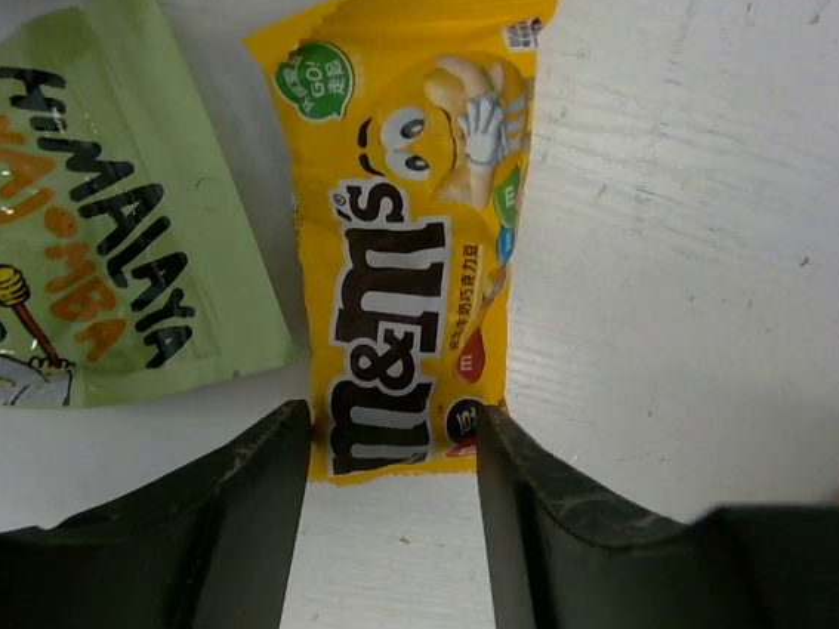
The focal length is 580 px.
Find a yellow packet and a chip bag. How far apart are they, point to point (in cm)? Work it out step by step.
Yellow packet: pixel (401, 88), depth ≈ 11.5 cm
Chip bag: pixel (108, 280), depth ≈ 13.3 cm
Gap across the image ≈ 7.7 cm
Depth gap = 13.3 - 11.5 = 1.8 cm
Straight-line distance = √(gap across the image² + depth gap²) = √(7.7² + 1.8²) = 7.9 cm
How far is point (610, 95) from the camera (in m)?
0.142
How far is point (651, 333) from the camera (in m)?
0.168
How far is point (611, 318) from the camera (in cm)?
16.5
